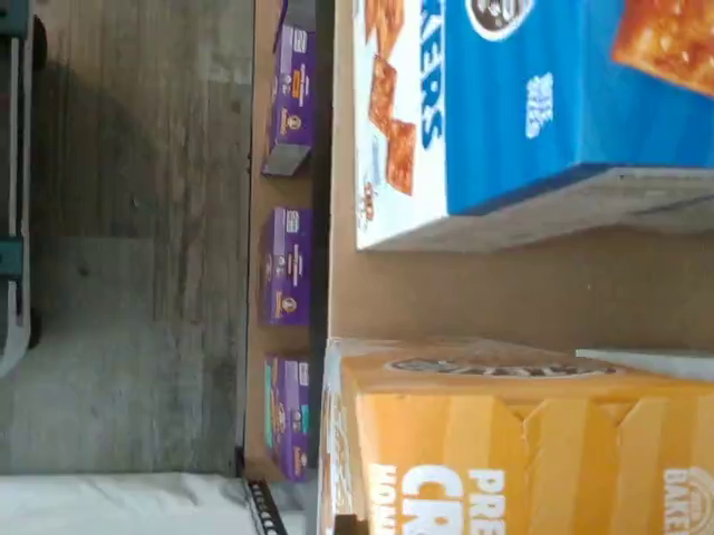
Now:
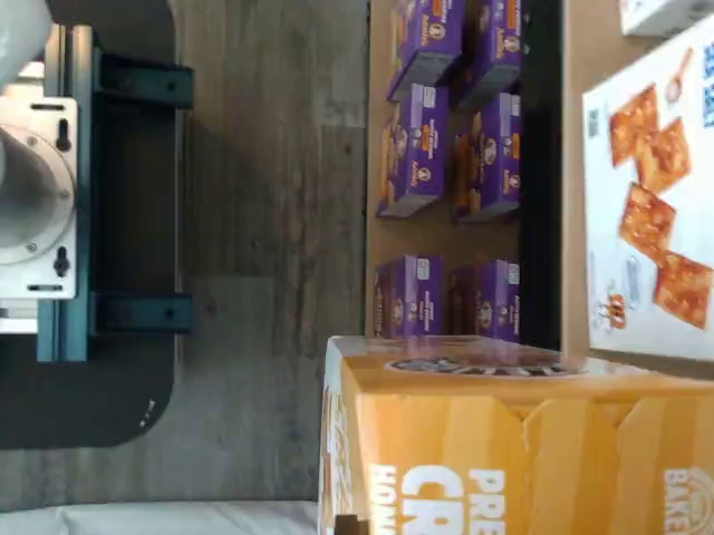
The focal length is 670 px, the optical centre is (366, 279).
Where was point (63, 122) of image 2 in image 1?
out of view
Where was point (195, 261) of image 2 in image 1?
[67, 220]
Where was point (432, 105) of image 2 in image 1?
[303, 49]
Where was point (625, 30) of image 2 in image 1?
out of view
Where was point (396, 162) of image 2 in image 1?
[271, 111]
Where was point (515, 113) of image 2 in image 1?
hidden
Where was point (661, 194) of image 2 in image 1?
[389, 58]
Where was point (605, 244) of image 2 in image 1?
[362, 132]
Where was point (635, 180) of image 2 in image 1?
[376, 51]
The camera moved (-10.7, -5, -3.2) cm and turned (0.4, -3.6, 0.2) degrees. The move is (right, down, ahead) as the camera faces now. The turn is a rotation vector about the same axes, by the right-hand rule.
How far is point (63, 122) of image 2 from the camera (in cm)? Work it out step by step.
Same point in image 1: out of view, so can't triangulate
Estimated depth ≈ 63.6 cm
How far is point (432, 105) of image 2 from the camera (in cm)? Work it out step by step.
Same point in image 1: (303, 49)
Lens distortion: small
With the camera's turn undone = (303, 49) rotated by (-0.4, 3.6, -0.2) degrees = (345, 55)
Shift in x = 345 - 432 = -87 px
Pixels from centre = 345 - 366 = -21 px
Depth = (focal length · move right - pixels from centre · move ahead) / shift = (670 · (-10.7) - (-21) · (-3.2)) / (-87) = (-7169 - 67.2) / (-87) = -7236.2 / (-87) = 83.2 cm
